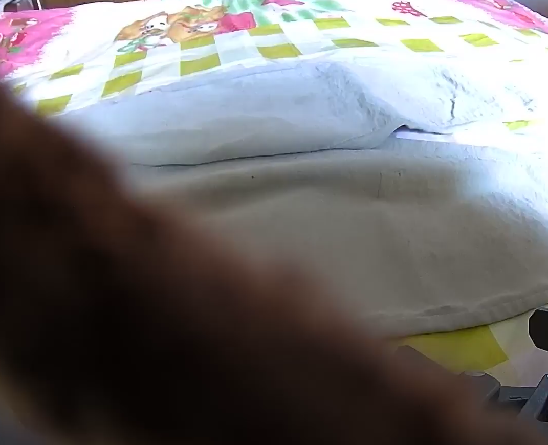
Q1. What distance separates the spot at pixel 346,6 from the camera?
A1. 69.6 cm.

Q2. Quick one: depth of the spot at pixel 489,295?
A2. 19.0 cm.

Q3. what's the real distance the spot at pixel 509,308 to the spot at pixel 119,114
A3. 39.3 cm.

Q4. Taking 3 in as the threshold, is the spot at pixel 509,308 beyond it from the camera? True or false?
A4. True.

